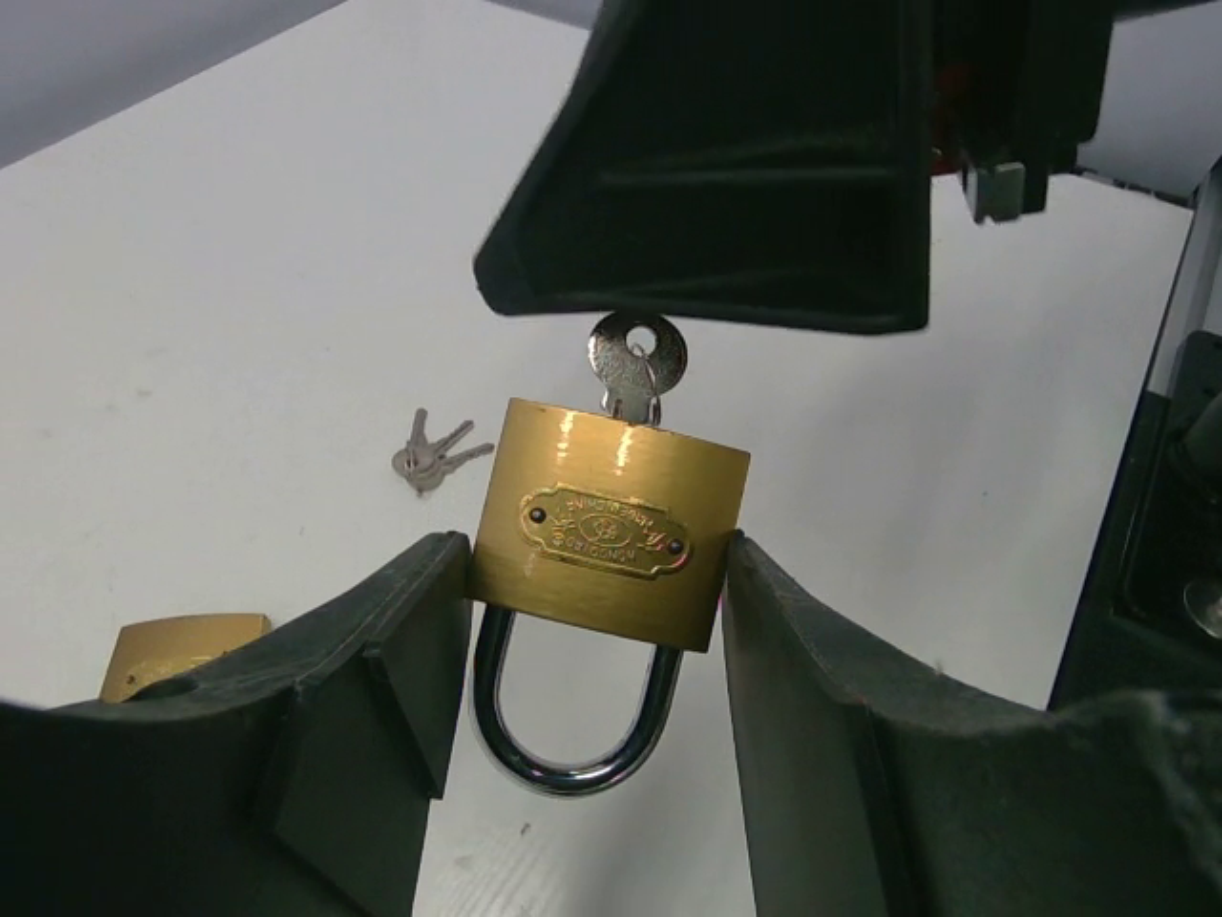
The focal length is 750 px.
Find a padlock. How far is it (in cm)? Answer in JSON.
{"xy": [608, 520], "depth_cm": 13.5}
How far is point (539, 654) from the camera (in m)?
0.300
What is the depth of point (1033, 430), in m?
0.371
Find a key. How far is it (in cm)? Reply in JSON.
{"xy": [638, 377], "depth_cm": 14.4}
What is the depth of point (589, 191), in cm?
12.3
